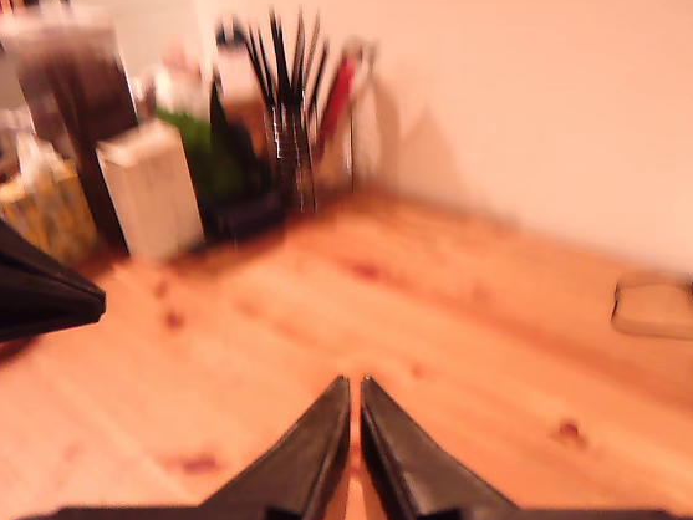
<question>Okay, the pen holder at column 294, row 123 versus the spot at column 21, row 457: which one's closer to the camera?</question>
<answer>The spot at column 21, row 457.</answer>
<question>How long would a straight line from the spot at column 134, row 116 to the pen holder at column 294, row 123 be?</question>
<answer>218 mm.</answer>
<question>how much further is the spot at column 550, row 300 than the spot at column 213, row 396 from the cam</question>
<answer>97 mm.</answer>
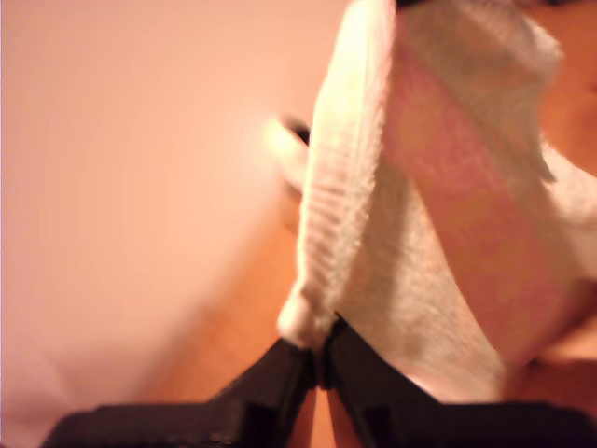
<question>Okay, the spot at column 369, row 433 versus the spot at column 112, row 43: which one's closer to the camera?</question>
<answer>The spot at column 369, row 433.</answer>
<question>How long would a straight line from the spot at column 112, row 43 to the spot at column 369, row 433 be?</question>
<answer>417 mm.</answer>
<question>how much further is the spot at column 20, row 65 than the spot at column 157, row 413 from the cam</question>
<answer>292 mm.</answer>
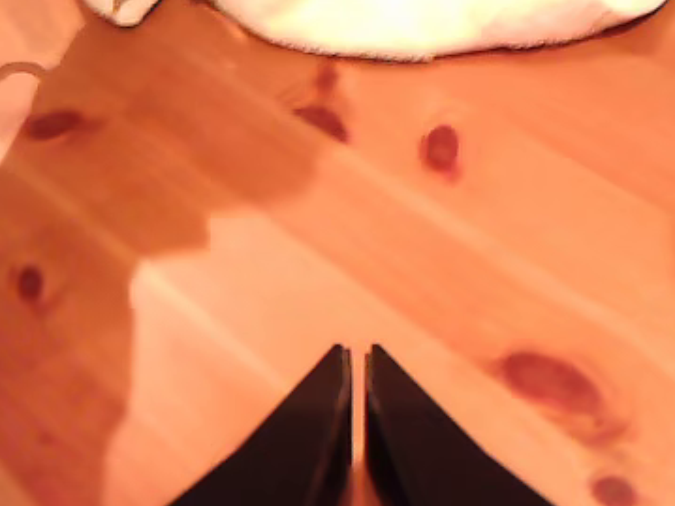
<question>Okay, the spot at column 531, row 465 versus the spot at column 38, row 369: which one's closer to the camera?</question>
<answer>The spot at column 531, row 465.</answer>
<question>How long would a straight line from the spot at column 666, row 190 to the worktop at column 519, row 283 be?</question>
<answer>68 mm.</answer>
